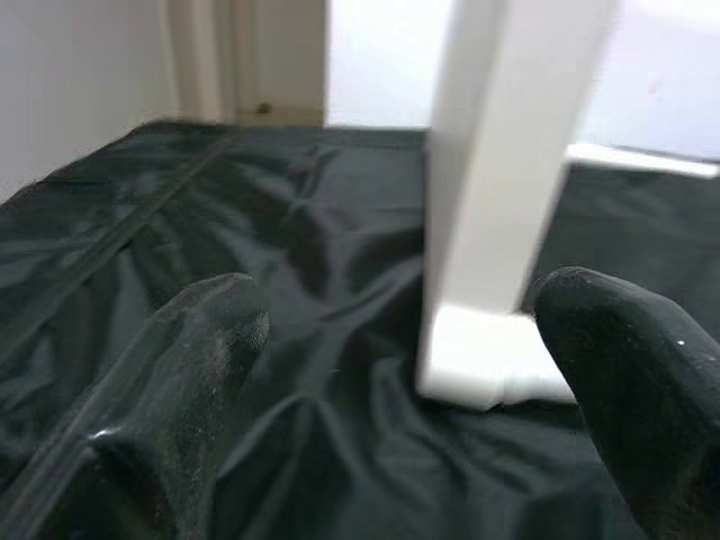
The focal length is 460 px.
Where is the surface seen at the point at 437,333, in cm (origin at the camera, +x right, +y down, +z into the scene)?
(3.7, 3.2, 23.4)

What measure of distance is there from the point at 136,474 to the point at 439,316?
0.612 ft

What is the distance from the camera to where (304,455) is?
0.228m

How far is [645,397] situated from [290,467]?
7.48 inches

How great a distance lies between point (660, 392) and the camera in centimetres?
6.3

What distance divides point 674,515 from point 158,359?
0.248 ft

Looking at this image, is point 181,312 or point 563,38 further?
point 563,38

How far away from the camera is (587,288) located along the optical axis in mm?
83

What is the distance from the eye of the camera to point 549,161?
19.9 cm

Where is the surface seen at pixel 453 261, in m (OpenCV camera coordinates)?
(0.043, -0.005, 0.219)

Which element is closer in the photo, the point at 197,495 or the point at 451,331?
the point at 197,495

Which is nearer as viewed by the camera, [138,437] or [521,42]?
[138,437]

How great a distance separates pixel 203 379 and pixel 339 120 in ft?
2.460

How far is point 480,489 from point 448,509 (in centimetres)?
2.0

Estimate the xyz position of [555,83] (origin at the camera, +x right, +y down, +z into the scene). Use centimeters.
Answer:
(7.8, -7.7, 18.5)

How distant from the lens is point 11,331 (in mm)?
293

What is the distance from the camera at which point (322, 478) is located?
0.218 meters

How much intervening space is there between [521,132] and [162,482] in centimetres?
18.5

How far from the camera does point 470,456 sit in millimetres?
238

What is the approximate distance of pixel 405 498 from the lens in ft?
0.709

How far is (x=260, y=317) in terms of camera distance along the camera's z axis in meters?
0.096
